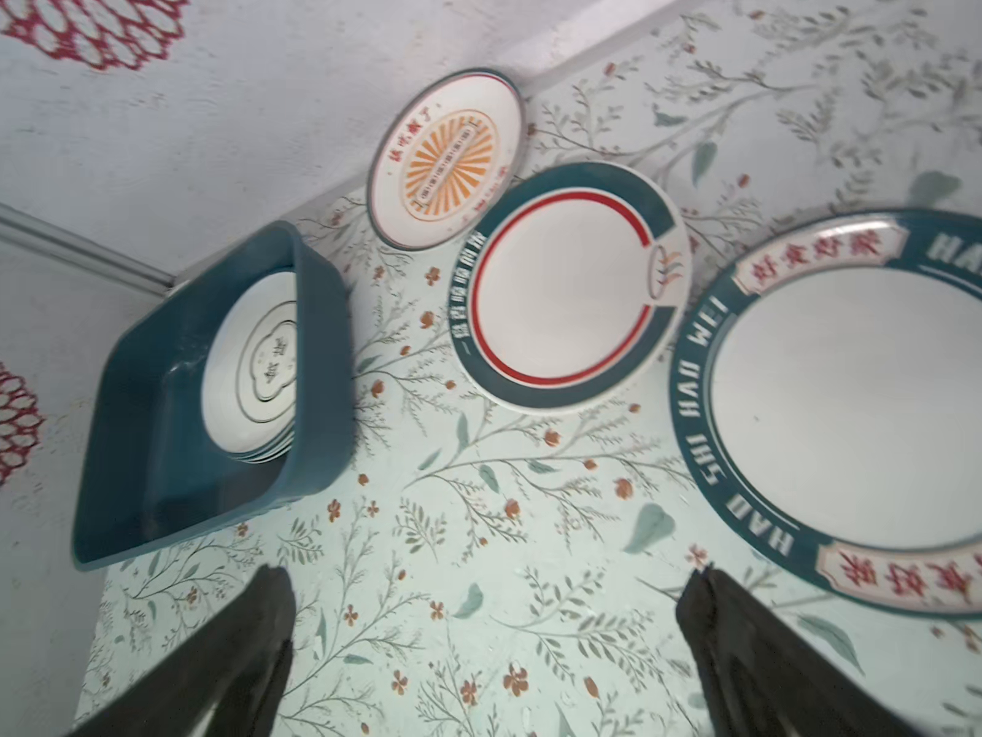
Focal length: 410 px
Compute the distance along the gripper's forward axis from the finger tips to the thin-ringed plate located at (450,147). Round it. 15 in or so.
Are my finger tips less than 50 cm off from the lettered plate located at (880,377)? yes
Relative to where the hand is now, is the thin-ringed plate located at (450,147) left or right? For the thin-ringed plate located at (450,147), it's left.
